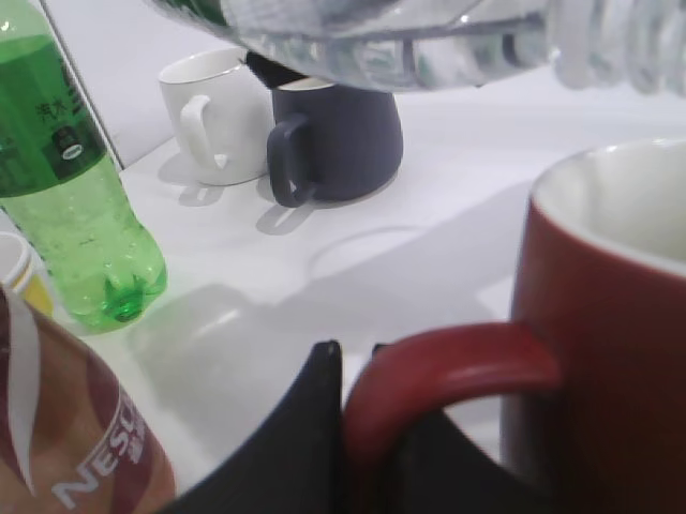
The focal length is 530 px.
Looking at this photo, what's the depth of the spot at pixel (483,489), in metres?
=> 0.066m.
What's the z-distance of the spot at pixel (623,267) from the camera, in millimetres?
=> 66mm.
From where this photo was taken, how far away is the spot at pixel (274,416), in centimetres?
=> 8.5cm.
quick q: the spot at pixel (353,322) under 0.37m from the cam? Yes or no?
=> Yes.
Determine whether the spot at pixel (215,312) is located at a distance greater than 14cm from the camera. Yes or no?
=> Yes.
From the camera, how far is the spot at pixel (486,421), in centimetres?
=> 20.7cm.
